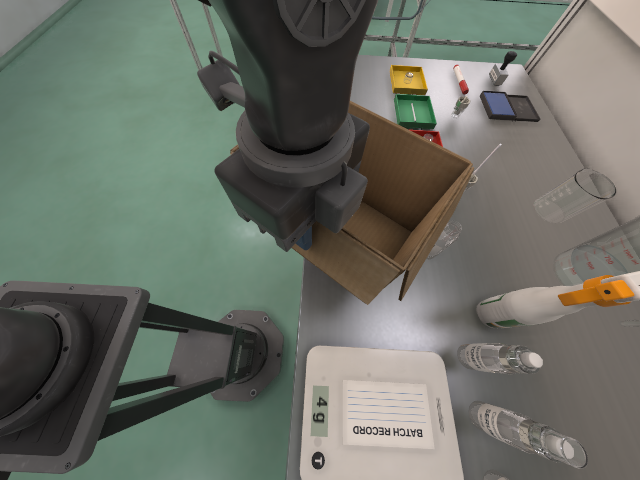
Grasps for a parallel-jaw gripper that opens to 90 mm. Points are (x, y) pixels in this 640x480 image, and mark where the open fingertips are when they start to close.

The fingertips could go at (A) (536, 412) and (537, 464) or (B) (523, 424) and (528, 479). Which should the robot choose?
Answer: A

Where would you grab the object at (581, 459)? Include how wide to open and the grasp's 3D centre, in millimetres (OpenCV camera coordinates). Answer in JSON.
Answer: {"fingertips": [[542, 412], [546, 470]], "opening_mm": 52, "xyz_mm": [246, 220, 248]}

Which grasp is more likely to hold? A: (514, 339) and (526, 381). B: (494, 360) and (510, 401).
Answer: A

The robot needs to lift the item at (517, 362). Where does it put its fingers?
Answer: [[504, 340], [519, 379]]

